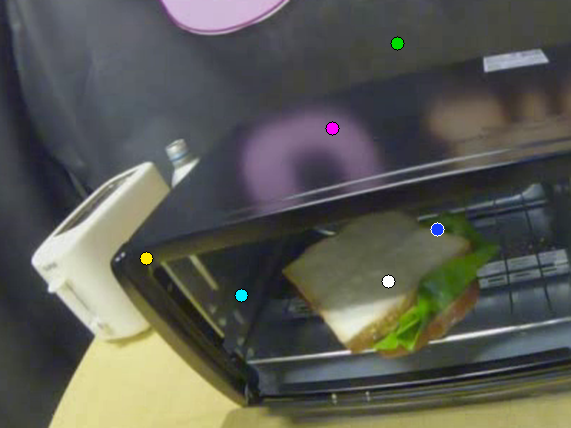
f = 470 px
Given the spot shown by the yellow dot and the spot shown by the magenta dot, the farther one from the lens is the spot shown by the magenta dot.
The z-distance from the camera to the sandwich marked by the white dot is 0.283 metres.
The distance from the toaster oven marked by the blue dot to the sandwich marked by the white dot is 0.056 metres.
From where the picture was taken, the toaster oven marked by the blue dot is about 0.303 metres away.
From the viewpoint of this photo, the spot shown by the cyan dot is 0.355 metres away.
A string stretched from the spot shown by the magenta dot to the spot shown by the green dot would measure 0.411 metres.
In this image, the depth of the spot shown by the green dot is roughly 0.644 metres.
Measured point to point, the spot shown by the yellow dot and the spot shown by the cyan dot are 0.103 metres apart.
